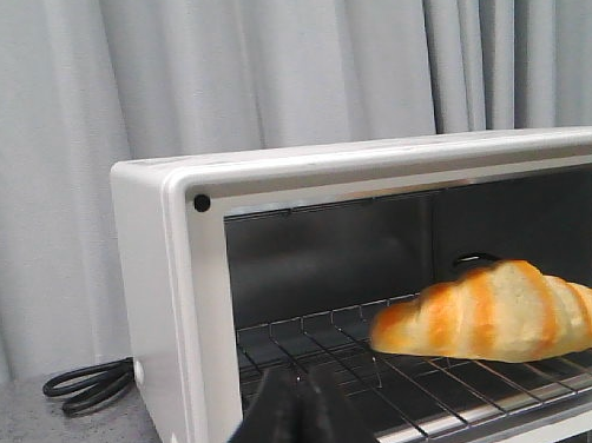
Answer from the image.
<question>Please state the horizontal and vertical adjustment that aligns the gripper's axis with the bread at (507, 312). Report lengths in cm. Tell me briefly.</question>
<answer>Move 12 cm to the right and 8 cm down.</answer>
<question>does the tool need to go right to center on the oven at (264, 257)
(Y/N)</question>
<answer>N</answer>
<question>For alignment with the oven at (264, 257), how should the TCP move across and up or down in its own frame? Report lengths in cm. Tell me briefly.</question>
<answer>You'd move 2 cm to the left and 13 cm down.</answer>
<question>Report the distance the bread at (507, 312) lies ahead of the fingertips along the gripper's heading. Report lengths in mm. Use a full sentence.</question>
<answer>Ignoring sideways offset, the bread at (507, 312) is ahead of the fingertips along the tool axis by 190 mm.</answer>
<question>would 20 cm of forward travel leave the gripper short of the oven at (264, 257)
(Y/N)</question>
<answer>Y</answer>
